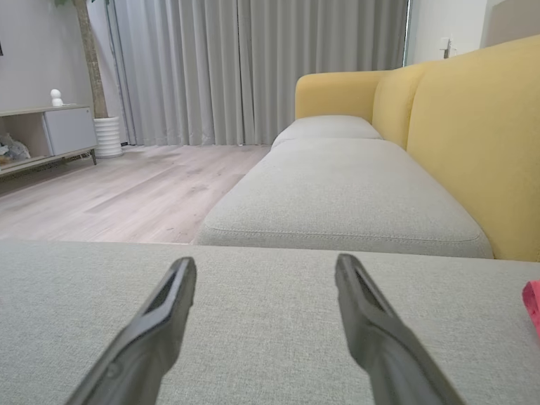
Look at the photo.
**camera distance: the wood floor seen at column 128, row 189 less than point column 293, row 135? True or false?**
False.

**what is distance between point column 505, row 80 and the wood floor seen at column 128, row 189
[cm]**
200.2 centimeters.

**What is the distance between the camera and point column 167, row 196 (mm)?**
2022 millimeters.

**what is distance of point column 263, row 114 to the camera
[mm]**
3644 millimeters.

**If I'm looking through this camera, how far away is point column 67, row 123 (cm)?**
261.9 centimeters.

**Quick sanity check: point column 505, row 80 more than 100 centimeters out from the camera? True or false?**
False.

